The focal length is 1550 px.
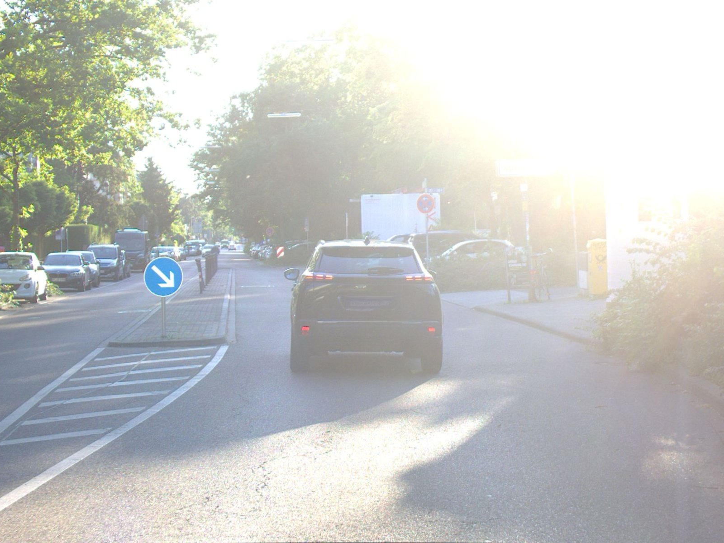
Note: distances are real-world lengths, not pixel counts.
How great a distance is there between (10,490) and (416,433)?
12.6 feet

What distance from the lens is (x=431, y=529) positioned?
8.43m

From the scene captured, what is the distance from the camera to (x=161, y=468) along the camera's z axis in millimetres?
10606

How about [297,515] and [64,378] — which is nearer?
[297,515]

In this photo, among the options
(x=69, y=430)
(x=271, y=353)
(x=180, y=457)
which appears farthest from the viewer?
(x=271, y=353)

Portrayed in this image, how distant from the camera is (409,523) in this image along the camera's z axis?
853 cm

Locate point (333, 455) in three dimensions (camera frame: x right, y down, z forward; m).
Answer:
(-0.20, 1.31, 11.11)

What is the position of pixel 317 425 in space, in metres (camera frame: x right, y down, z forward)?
(-0.37, 1.28, 13.04)

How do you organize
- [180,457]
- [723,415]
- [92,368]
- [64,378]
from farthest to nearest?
[92,368] > [64,378] > [723,415] > [180,457]

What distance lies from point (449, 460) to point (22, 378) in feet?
26.7

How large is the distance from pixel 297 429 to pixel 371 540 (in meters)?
4.60

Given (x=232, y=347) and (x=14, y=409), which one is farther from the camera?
(x=232, y=347)

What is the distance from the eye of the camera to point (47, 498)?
932cm

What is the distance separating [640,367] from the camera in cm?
1886

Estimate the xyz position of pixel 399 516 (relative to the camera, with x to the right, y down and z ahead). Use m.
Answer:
(0.22, 1.39, 8.85)

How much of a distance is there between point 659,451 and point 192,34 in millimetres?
29205

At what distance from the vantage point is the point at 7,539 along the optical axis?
7996 mm

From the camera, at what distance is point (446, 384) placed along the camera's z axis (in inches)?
657

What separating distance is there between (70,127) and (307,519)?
2945 cm

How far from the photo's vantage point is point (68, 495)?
371 inches

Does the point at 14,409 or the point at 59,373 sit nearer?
the point at 14,409

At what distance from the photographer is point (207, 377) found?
17.2 meters

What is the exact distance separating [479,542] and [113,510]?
2.19m
